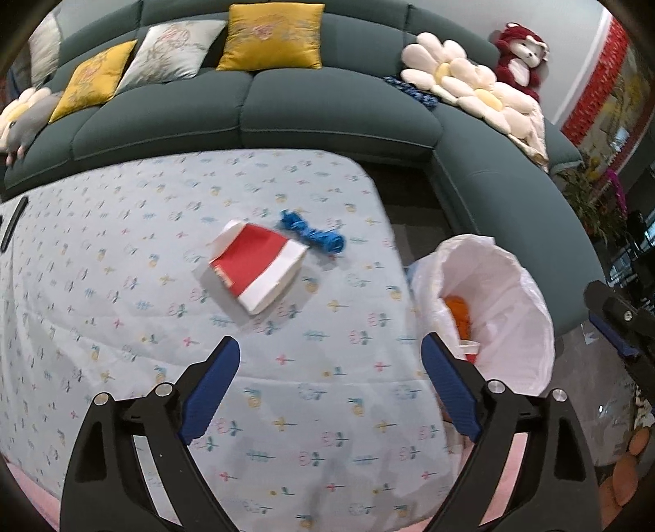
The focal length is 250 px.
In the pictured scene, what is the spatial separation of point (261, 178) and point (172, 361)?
0.278 meters

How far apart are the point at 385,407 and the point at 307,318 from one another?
0.122 meters

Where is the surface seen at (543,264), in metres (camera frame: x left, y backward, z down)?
(-0.555, -0.477, -0.005)

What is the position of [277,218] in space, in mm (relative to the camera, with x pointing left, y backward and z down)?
(65, -316, -61)

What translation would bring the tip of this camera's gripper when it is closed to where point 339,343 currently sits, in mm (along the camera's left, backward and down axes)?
(-12, -115, 44)

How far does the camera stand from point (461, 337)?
426mm

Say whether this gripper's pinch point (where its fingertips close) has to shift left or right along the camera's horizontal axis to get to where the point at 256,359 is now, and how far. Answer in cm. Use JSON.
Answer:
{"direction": "left", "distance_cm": 6.8}

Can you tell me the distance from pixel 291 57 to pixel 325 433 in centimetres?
114.5

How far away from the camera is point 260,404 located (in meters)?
0.200

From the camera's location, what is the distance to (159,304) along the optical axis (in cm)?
22.8

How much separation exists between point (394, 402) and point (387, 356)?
50 mm

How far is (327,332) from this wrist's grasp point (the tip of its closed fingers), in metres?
0.124

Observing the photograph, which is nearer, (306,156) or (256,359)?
(256,359)

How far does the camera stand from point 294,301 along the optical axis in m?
0.261

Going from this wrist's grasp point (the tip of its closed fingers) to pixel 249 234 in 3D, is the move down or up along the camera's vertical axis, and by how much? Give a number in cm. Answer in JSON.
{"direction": "up", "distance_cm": 6.8}

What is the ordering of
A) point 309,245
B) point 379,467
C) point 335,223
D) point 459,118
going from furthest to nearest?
point 459,118
point 335,223
point 309,245
point 379,467

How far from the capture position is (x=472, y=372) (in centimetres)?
7.7

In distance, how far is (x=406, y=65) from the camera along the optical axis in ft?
3.043

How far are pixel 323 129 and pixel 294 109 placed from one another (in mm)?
112

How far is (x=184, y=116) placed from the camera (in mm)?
581

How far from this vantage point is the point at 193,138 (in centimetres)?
63.1

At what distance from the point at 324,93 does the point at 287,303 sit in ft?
2.427

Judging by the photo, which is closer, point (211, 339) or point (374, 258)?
point (211, 339)

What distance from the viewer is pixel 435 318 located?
0.788 feet

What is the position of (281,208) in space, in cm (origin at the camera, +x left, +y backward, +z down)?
(6.3, -32.6, -7.6)

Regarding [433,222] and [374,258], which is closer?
[374,258]

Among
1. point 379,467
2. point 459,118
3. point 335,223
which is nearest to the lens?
point 379,467
